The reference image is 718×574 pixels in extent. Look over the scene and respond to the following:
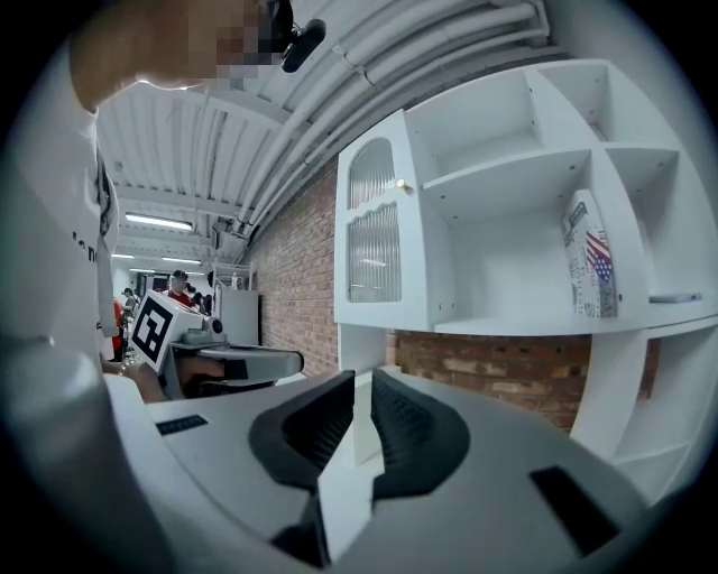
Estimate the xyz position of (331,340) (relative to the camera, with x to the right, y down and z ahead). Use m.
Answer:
(-0.191, 0.335, 1.061)

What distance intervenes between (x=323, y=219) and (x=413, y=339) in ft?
3.422

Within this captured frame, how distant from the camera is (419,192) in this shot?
34.3 cm

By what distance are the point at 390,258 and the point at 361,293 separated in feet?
0.405

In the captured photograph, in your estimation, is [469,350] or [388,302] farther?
[469,350]

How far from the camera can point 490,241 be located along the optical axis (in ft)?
1.429

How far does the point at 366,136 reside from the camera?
47.6cm

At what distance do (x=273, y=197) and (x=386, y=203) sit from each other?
189.1 cm

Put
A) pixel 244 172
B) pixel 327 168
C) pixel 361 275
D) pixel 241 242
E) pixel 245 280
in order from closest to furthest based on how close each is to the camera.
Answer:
pixel 361 275 < pixel 327 168 < pixel 244 172 < pixel 245 280 < pixel 241 242

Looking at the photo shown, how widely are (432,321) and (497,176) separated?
13.51 inches

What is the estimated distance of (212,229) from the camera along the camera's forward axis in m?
2.661

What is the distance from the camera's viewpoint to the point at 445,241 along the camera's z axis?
0.457 m

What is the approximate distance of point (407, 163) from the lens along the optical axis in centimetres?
35.9

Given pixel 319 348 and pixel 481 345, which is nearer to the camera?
pixel 481 345

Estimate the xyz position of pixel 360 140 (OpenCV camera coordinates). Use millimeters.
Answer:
(-2, -525, 494)

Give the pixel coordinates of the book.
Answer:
[589,258]

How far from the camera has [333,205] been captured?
3.748 ft

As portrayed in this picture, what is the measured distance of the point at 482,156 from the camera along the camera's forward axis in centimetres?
43.0
